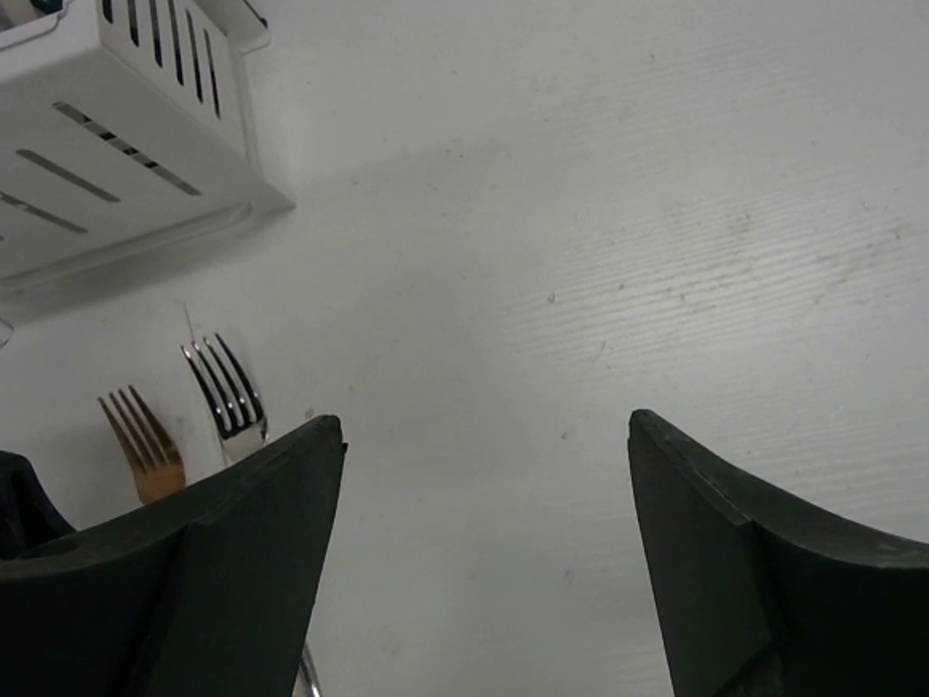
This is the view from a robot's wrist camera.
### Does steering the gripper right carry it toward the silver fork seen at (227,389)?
no

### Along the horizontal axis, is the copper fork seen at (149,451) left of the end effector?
yes

